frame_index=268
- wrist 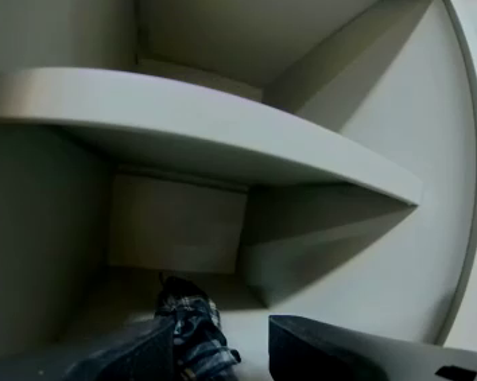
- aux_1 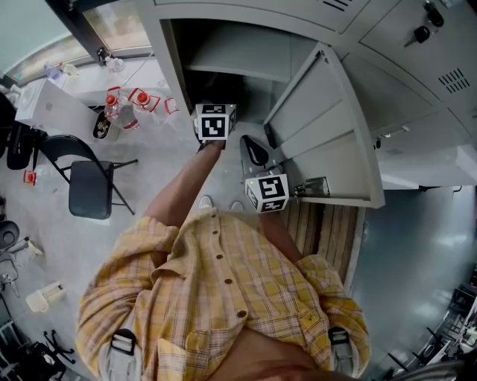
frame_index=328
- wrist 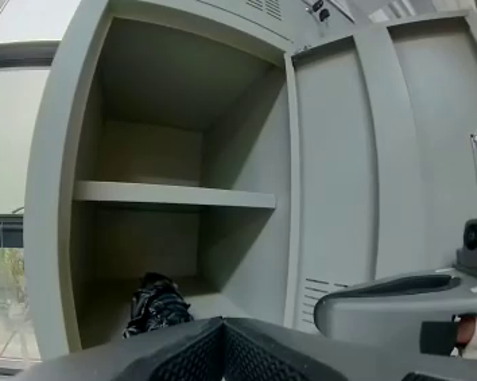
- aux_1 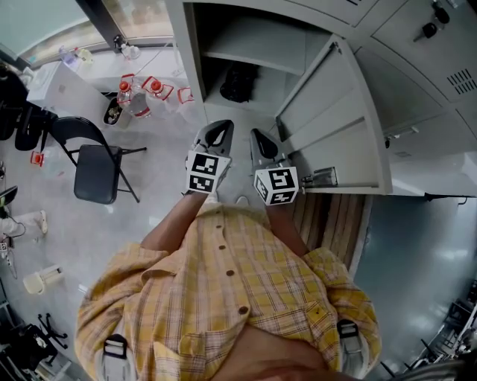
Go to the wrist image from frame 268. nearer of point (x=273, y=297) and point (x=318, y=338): point (x=318, y=338)
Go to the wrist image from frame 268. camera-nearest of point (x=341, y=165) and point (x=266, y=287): point (x=341, y=165)
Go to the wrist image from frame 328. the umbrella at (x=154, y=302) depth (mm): 221
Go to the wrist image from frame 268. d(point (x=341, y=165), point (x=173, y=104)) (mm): 81
